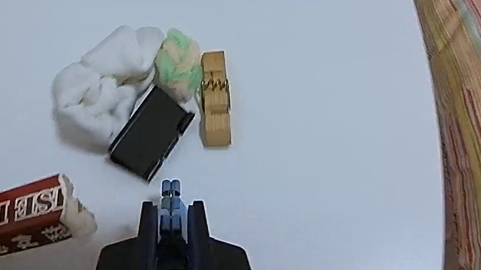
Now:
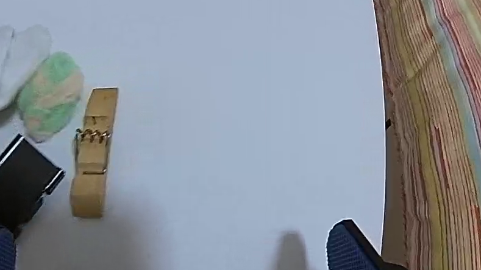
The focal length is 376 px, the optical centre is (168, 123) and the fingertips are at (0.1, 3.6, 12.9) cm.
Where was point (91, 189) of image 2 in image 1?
[220, 125]
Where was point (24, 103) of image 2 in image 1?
[165, 67]
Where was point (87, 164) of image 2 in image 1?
[213, 106]
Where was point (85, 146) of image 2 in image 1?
[209, 93]
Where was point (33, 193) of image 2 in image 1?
[173, 131]
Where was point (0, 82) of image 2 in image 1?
[141, 53]
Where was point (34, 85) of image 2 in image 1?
[170, 53]
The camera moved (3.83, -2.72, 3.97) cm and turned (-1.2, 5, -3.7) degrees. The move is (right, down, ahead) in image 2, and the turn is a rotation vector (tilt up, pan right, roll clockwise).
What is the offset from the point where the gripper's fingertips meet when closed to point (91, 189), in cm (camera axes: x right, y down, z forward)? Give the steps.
Same point in image 1: (220, 125)
Lens distortion: small
With the camera's turn undone = (220, 125) rotated by (1.2, -5, 3.7) degrees = (187, 119)
Disparity in x = 187 - 91 = 96 px
Pixels from centre = 187 - 168 = 19 px
Depth = (focal length * move right - pixels from centre * move ahead) / disparity = (376 * 3.83 - 19 * 3.97) / 96 = (1440.08 - 75.43) / 96 = 1364.65 / 96 = 14.2 cm
Right of the camera = (x - centre x) * depth / focal length = (91 - 168) * 14.2 / 376 = -2.9 cm
Down from the camera = (y - centre y) * depth / focal length = (189 - 123) * 14.2 / 376 = 2.5 cm
From the fingertips = (right, down, depth) - fingertips = (-2.9, 2.5, 14.2) - (0.1, 3.6, 12.9) = (-3.0, -1.1, 1.3) cm
If I closed now, would that point be between the fingertips? no
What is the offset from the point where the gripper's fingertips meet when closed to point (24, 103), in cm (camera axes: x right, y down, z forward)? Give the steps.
Same point in image 1: (165, 67)
Lens distortion: too large to triangulate
Depth by eye ≈ 14.7 cm
Right of the camera ≈ -6.0 cm
Down from the camera ≈ -0.8 cm
From the fingertips = (right, down, depth) - fingertips = (-6.0, -0.8, 14.7) - (0.1, 3.6, 12.9) = (-6.1, -4.4, 1.8) cm
If I closed now, would that point be between the fingertips? no
